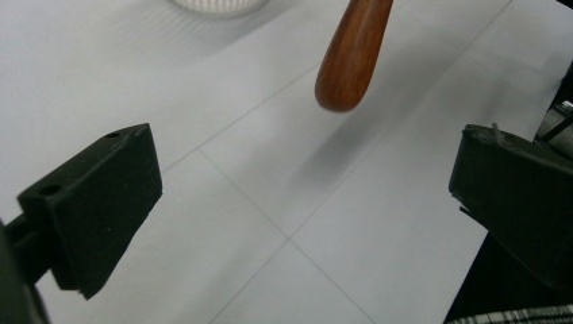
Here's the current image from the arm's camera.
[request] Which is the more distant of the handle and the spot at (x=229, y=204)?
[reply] The spot at (x=229, y=204).
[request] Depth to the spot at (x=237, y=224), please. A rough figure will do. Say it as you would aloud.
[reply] Nineteen centimetres.
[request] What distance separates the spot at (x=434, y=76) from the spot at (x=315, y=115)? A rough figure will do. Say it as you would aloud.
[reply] Fifteen centimetres.
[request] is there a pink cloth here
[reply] No.
